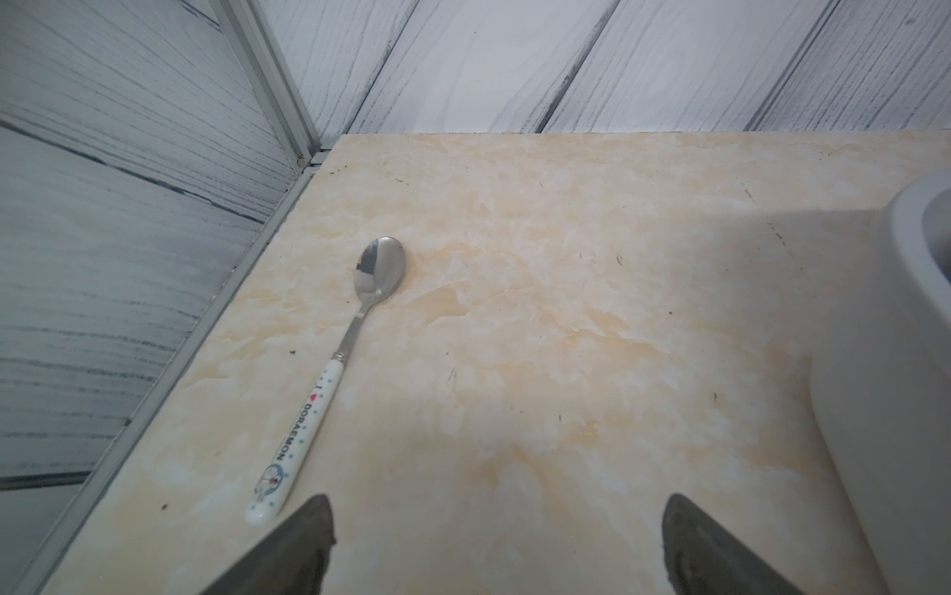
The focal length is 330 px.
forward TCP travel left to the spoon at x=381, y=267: 0.155 meters
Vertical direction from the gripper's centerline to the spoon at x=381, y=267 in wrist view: up
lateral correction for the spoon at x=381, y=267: left
